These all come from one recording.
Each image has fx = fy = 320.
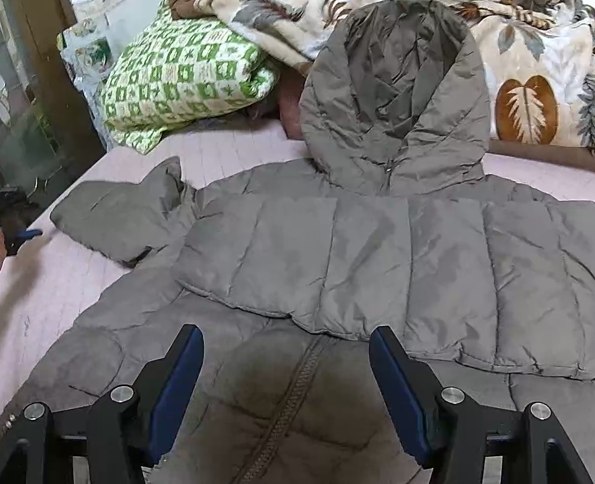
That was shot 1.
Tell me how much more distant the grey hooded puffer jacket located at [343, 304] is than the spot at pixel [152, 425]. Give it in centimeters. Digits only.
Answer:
17.6
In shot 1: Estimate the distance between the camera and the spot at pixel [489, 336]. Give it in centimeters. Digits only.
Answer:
18.8
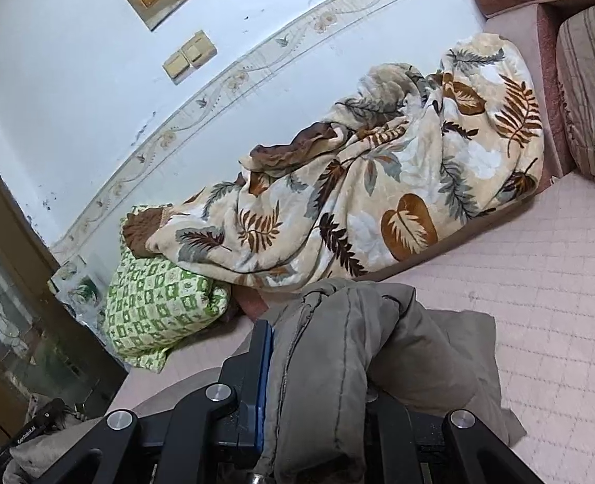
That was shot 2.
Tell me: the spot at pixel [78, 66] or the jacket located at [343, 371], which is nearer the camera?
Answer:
jacket located at [343, 371]
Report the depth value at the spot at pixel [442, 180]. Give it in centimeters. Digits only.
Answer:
53.3
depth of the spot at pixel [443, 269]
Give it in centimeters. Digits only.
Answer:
54.8
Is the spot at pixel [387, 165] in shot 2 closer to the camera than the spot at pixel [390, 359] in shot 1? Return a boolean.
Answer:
false
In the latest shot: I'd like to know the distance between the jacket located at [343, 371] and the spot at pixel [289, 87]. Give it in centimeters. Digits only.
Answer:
87.6
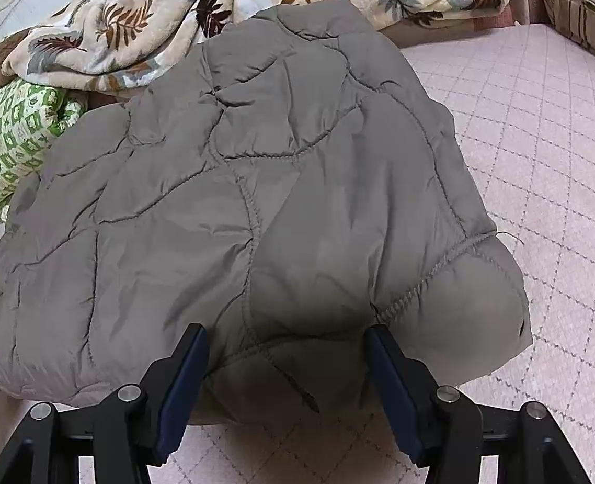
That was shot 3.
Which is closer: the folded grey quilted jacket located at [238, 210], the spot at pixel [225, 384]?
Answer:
spot at pixel [225, 384]
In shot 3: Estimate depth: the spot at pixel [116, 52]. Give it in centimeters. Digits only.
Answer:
39.3
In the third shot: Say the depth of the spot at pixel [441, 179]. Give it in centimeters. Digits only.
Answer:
12.2
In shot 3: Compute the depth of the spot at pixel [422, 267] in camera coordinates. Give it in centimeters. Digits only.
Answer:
11.1
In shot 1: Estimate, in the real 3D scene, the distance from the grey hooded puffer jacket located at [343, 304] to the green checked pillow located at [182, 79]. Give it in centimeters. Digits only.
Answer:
52.5
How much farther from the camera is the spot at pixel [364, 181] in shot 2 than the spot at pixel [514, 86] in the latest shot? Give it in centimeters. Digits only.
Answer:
36.8
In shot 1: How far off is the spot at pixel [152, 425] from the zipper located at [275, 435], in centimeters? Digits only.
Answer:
14.3
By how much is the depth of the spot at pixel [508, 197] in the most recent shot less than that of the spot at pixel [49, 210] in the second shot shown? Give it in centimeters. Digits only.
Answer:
95.0
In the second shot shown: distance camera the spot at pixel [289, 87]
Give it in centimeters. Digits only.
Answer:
81.8
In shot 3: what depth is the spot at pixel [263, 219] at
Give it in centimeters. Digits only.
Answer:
14.0
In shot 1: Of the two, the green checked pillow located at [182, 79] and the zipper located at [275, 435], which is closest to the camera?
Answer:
zipper
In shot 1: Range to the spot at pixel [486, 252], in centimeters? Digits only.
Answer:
23.6
